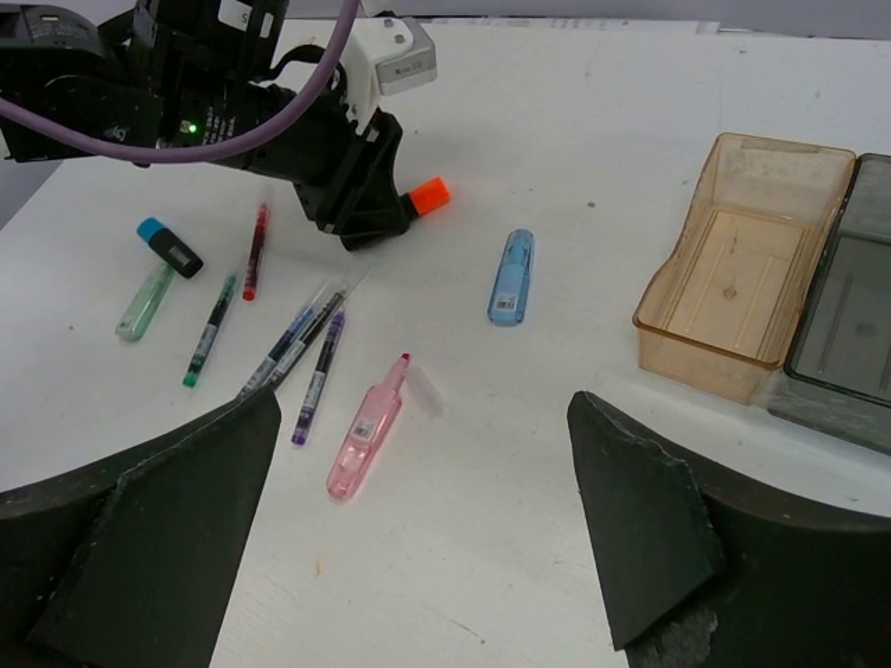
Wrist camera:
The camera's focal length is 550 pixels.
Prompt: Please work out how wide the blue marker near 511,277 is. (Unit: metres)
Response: 0.027

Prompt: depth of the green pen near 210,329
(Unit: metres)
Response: 0.492

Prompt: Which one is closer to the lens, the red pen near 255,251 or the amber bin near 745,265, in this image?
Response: amber bin

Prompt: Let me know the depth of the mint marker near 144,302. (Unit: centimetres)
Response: 52.8

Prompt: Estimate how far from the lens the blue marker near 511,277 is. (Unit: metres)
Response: 0.418

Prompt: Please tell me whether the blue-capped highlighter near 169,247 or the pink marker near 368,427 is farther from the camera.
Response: blue-capped highlighter

